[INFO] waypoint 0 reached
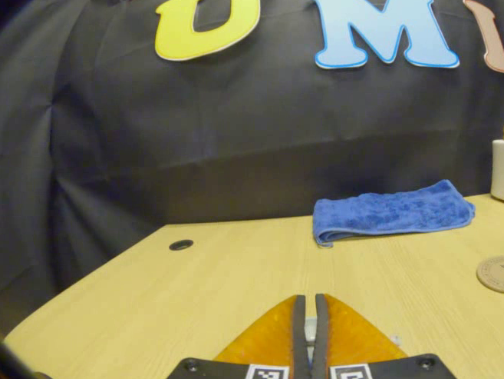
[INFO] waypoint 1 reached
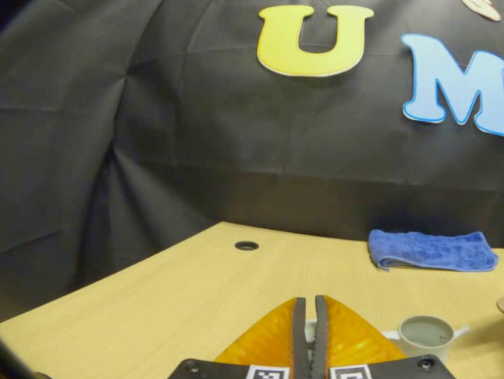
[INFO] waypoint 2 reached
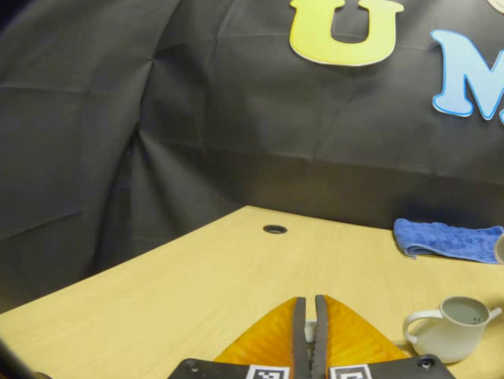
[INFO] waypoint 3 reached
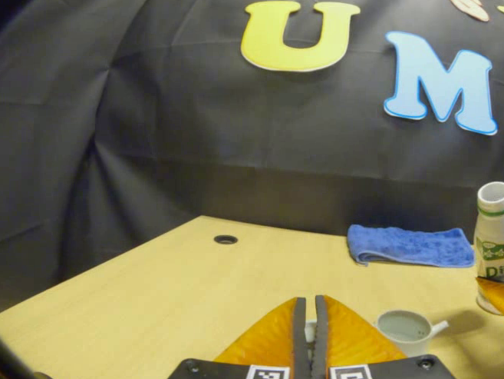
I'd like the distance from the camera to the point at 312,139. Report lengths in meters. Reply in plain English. Its depth is about 0.629 meters.
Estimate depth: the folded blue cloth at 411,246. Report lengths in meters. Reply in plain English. 0.496 meters or so.
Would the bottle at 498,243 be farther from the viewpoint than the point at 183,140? nope
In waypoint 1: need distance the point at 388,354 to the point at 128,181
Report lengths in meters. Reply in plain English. ~0.881 meters
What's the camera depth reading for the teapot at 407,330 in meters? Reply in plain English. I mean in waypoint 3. It's roughly 0.181 meters from the lens.
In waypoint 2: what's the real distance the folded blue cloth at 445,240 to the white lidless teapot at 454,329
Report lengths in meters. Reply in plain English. My estimate is 0.409 meters.
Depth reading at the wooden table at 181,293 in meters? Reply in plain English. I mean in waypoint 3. It's about 0.345 meters away.
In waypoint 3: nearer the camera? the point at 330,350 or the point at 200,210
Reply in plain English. I'd say the point at 330,350.
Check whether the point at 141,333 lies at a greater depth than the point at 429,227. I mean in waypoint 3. nope
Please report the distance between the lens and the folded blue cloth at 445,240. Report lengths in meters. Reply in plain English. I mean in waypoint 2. 0.435 meters, roughly.
